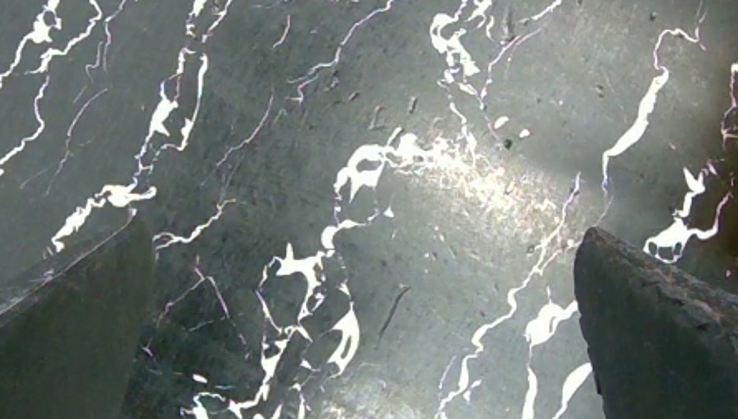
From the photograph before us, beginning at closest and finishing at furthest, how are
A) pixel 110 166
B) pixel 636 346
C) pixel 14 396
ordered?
pixel 14 396 → pixel 636 346 → pixel 110 166

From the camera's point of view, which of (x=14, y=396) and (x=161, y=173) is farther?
(x=161, y=173)

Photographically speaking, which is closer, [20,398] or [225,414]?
[20,398]

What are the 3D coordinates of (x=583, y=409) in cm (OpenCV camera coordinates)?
(9.5, 8.9, 32.5)

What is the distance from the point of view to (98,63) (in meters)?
0.313

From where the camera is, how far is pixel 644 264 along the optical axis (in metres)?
0.120

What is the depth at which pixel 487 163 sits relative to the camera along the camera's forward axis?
322mm

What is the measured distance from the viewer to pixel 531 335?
323mm

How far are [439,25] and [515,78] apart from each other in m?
0.042

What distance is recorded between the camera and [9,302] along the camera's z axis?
0.101 metres

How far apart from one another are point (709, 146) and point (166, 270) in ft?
0.826

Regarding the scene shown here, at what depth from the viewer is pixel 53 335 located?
0.107 metres

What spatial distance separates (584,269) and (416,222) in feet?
0.580

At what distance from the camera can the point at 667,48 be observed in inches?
12.85

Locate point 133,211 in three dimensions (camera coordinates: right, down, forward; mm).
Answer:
(-103, 0, 314)

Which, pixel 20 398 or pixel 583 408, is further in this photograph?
pixel 583 408

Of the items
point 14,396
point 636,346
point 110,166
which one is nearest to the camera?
point 14,396

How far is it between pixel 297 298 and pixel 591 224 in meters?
0.136

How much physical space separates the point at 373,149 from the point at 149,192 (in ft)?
0.328

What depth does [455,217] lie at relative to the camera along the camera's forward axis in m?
0.321

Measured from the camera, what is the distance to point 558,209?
324 mm

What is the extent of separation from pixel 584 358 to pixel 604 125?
10.5cm

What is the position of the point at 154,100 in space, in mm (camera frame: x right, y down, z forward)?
(-95, -49, 314)
